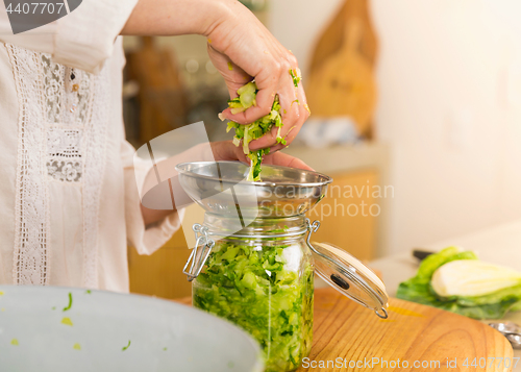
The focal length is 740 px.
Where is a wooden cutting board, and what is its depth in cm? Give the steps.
Location: (399, 338)
Edge pixels: (177, 300), (512, 350)
Apparent size = sqrt((512 - 177)^2 + (350 - 300)^2) = 339 px
Real size ≈ 33.8 cm
Depth = focal length * real size / apparent size = 740 * 33.8 / 339 = 73.8 cm
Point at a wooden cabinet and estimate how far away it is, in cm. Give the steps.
Location: (330, 214)
Edge pixels: (130, 276), (376, 203)
Apparent size = sqrt((376 - 130)^2 + (276 - 203)^2) = 257 px
Real size ≈ 70.9 cm
Depth = focal length * real size / apparent size = 740 * 70.9 / 257 = 204.1 cm
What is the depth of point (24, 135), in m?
0.800
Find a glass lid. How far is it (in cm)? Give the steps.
Location: (349, 276)
Edge pixels: (307, 241), (387, 313)
Apparent size = sqrt((387 - 307)^2 + (313 - 241)^2) = 108 px
Real size ≈ 10.0 cm
Depth = focal length * real size / apparent size = 740 * 10.0 / 108 = 68.5 cm
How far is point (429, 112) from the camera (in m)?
2.077
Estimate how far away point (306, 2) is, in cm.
234.0
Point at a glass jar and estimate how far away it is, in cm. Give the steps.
Location: (262, 284)
Edge pixels: (220, 216), (297, 366)
Apparent size = sqrt((297 - 220)^2 + (366 - 216)^2) = 169 px
Real size ≈ 14.4 cm
Depth = focal length * real size / apparent size = 740 * 14.4 / 169 = 63.1 cm
